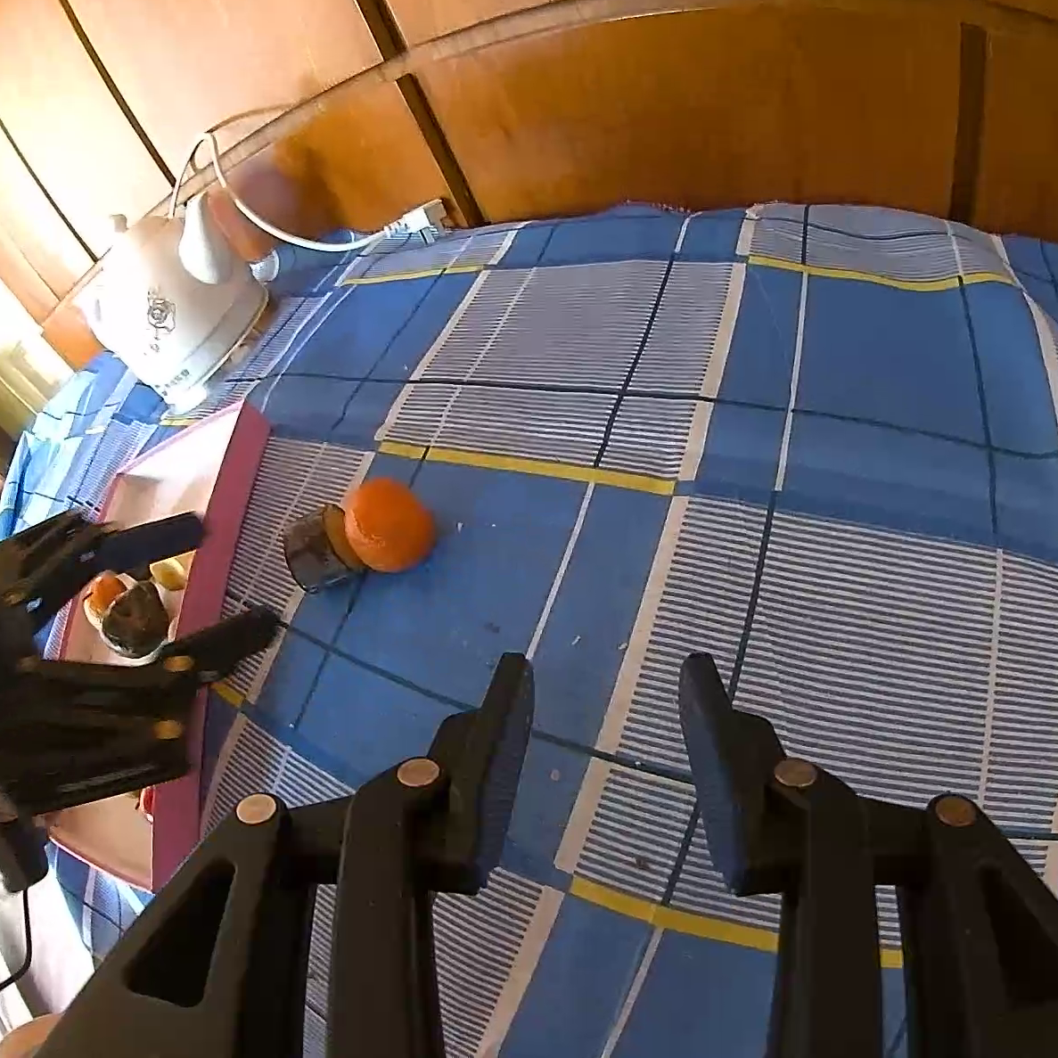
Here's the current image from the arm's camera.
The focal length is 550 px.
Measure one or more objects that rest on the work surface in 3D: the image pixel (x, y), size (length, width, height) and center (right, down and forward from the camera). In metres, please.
- orange fruit: [388, 528]; [0.036, 0.032, 0.034]; [-0.059, 0.001, 0.239] m

